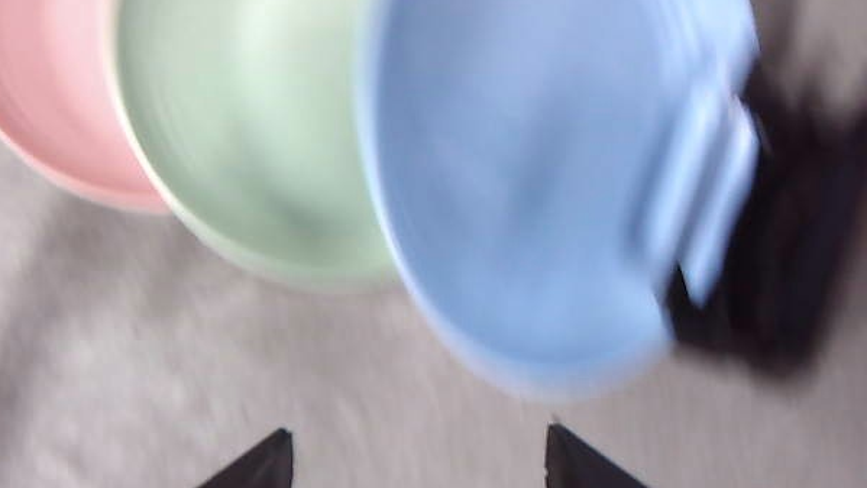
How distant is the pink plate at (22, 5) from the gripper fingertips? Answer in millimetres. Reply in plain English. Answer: Straight-line range from the fingertips to the pink plate at (22, 5): 384 millimetres.
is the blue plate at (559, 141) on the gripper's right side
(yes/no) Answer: yes
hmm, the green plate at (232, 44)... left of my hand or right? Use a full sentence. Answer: The green plate at (232, 44) lies to the gripper's left.
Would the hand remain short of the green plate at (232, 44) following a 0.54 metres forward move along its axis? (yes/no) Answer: no
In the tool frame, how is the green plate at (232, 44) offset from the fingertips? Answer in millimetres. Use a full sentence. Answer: Using the gripper's own axes, the move from the fingertips to the green plate at (232, 44) is 89 millimetres left, 69 millimetres up and 235 millimetres forward.
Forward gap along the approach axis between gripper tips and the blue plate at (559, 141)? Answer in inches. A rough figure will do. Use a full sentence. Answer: The forward offset of the blue plate at (559, 141) from the gripper's fingertips along the tool axis is 6 inches.
